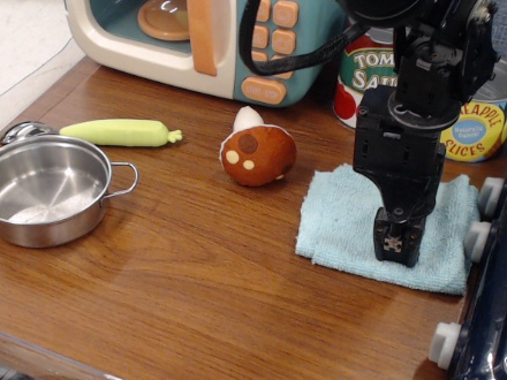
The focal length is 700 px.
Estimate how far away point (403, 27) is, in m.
0.314
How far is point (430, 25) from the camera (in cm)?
32.3
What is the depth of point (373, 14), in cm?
28.6
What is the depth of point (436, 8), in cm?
32.1
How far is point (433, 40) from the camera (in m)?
0.322
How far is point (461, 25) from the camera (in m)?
0.334
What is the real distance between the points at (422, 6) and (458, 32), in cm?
6.3
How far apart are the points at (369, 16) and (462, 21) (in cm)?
7.2
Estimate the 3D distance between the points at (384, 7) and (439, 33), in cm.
5.2
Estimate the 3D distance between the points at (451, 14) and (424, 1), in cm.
4.6
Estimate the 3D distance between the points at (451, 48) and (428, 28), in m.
0.025
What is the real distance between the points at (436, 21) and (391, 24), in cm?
4.5
